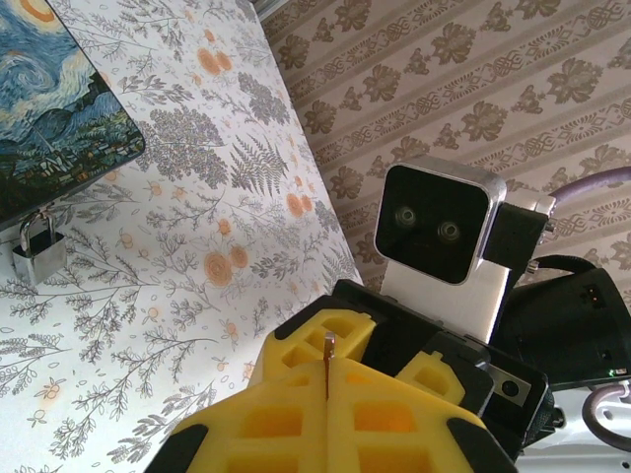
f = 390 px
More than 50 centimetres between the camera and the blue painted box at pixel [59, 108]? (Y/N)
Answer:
N
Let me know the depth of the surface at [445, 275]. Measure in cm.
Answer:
15 centimetres
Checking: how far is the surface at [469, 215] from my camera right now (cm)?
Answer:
14 centimetres
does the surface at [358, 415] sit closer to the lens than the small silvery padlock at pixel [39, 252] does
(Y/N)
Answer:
Y
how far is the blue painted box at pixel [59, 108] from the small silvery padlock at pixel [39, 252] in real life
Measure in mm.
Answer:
94 millimetres
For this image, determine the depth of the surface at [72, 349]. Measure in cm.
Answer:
27 centimetres
